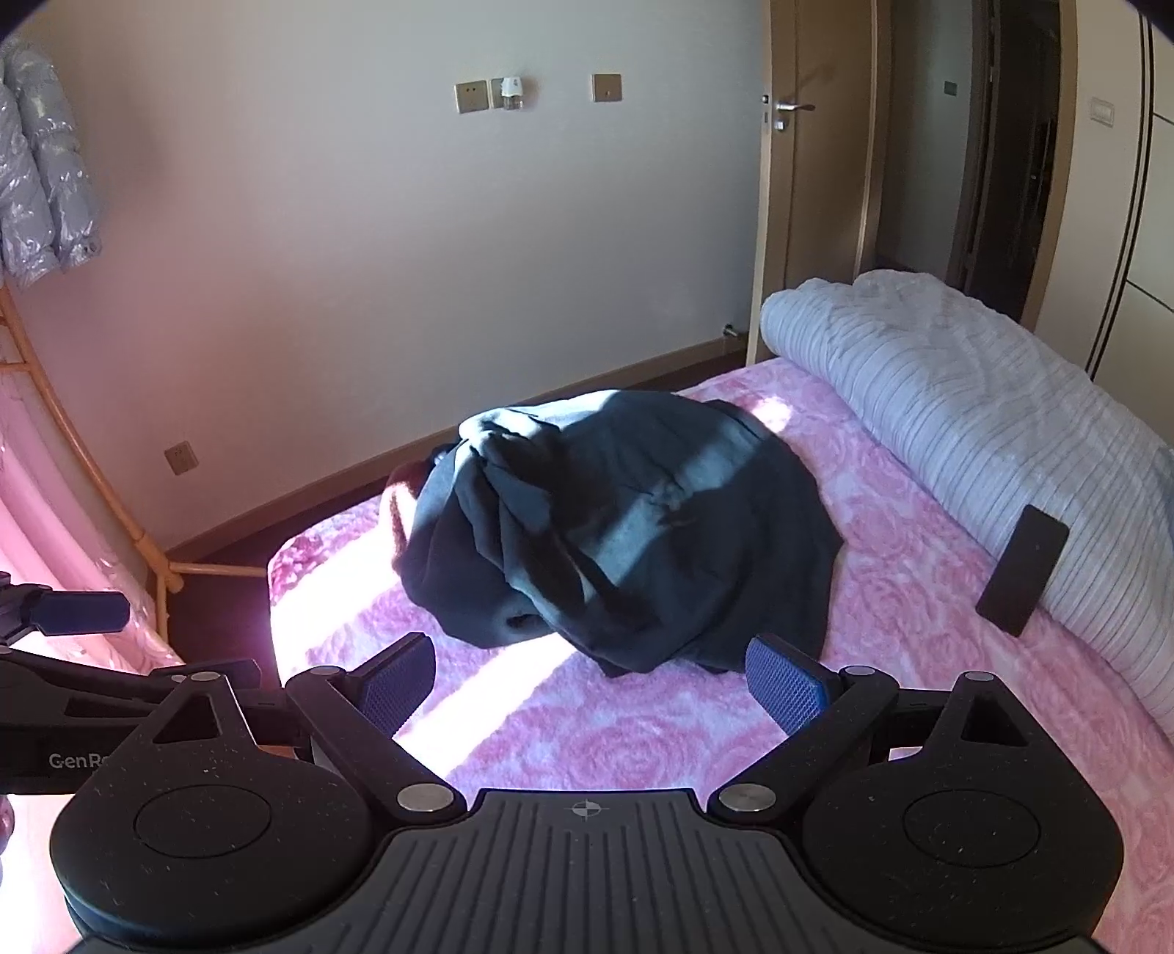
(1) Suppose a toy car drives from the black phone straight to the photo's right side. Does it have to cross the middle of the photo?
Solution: no
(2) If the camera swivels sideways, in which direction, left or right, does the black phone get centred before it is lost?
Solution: right
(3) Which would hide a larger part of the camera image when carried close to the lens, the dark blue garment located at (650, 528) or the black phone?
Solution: the dark blue garment
